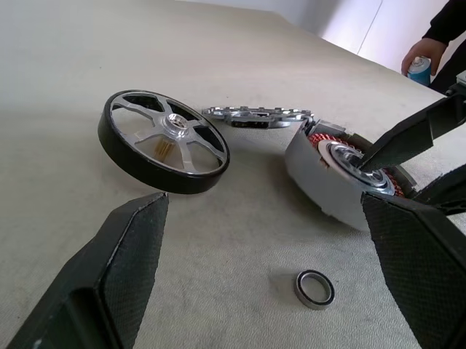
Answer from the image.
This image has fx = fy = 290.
Input: Horizontal direction for moving the housing to the rotor? (left/right)
Output: Left.
Input: So in this shot, is the rotor right or left of the lid?
Output: Left.
Input: Which way in the image, up or down, should the robot move the lid to put it at the housing?
Output: Down.
